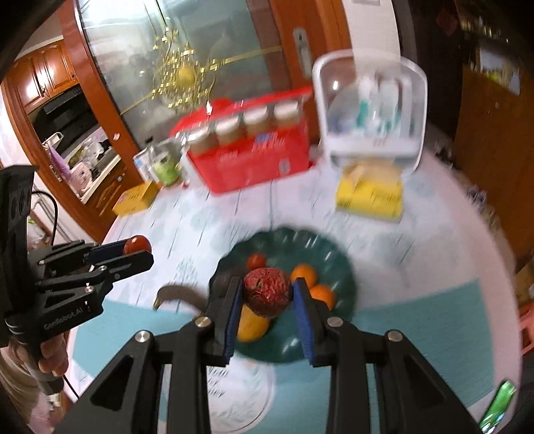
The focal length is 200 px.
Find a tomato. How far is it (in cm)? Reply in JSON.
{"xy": [256, 259], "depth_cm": 34.2}
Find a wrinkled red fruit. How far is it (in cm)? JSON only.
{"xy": [266, 294], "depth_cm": 11.1}
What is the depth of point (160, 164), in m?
0.568
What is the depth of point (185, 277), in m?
0.391
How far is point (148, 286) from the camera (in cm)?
39.7
